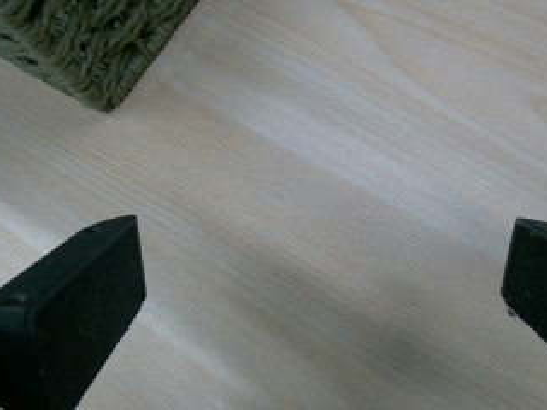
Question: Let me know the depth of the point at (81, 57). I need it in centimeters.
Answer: around 12.6 cm

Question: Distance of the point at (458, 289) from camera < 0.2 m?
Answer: yep

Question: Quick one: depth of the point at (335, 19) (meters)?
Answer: around 0.152 m

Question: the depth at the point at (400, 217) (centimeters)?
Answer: around 12.8 cm

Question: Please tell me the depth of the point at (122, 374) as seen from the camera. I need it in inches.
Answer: around 4.9 in

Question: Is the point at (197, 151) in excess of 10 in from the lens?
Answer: nope

